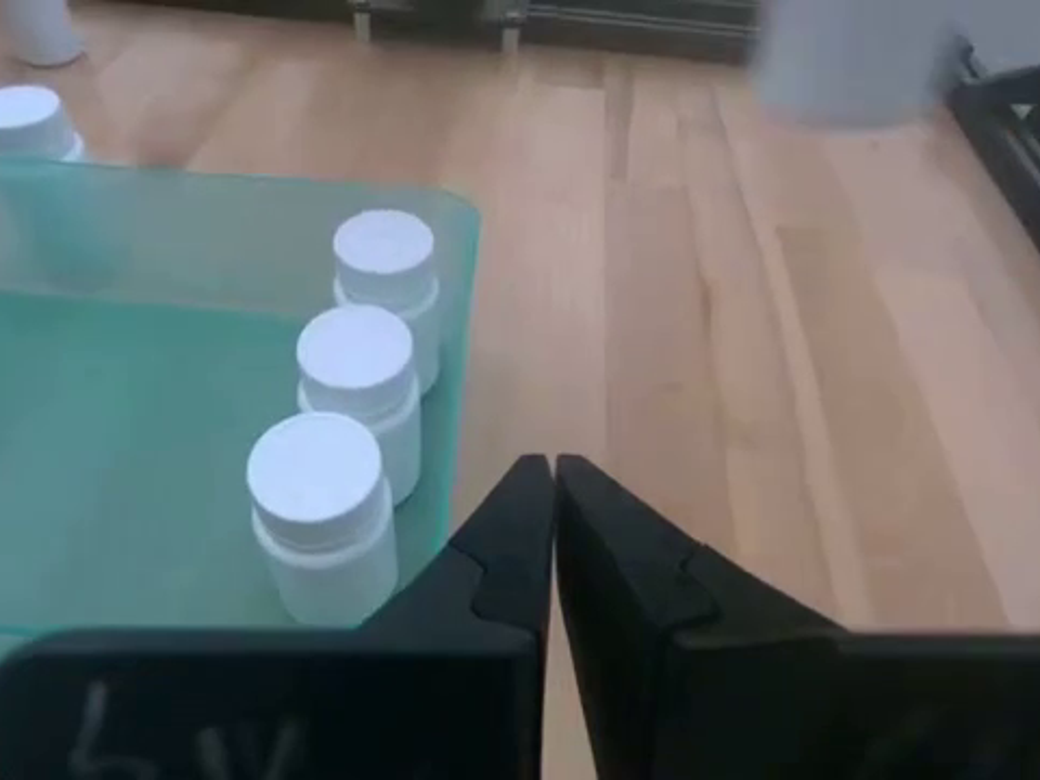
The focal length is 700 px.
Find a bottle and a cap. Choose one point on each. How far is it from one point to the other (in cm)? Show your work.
Bottle: pixel (360, 382), depth ≈ 20.9 cm
Cap: pixel (18, 118), depth ≈ 28.7 cm
Gap in the image plane ≈ 19.2 cm
Depth gap = 28.7 − 20.9 = 7.8 cm
Distance = √(gap in the image plane² + depth gap²) = √(19.2² + 7.8²) = 20.7 cm
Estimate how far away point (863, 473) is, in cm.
28.3
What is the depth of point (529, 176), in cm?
40.4
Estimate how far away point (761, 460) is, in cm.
28.4
